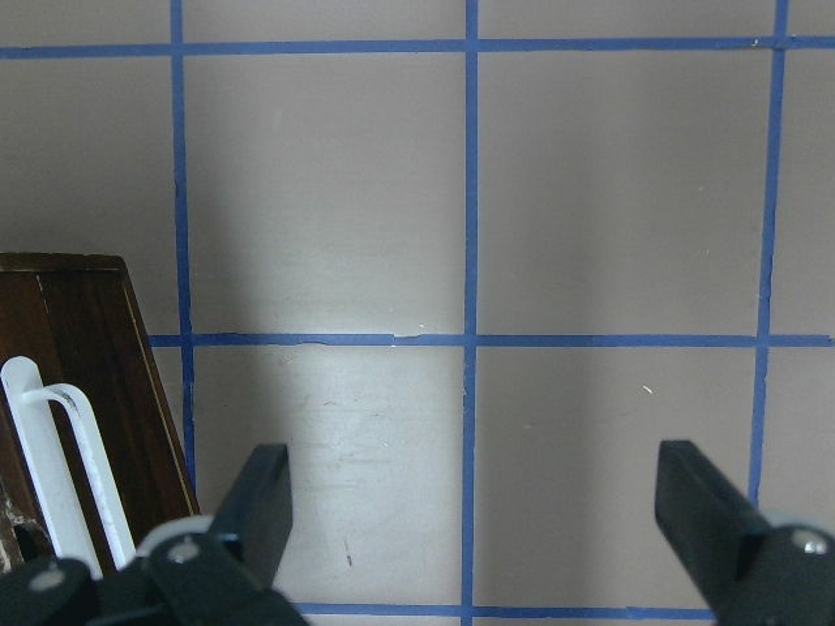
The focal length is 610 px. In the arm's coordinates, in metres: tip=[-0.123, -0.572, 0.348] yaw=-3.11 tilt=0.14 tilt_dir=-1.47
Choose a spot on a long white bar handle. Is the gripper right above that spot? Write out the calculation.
Long white bar handle: at (28, 397)
Where the gripper would land: (456, 329)
Gap right in the image ≈ -0.247 m
Gap up in the image ≈ -0.019 m
Image right, in the arm's axes = (cos(yaw), sin(yaw)) = (cos(-3.11), sin(-3.11)) = (-1.000, -0.032)
Image up, in the arm's axes = (-sin(yaw), cos(yaw)) = (0.032, -1.000)
Move = gap right × image right + gap up × image up = -0.247 × (-1.000, -0.032) + (-0.019) × (0.032, -1.000) = (0.246, 0.027) m
Goal = tip + move = (-0.123, -0.572) + (0.246, 0.027) = (0.123, -0.545) m
Length of the move = √(0.246² + 0.027²) = 0.247 m
Lined up (within 0.02 m)? 0.247 ≥ 0.02, so no
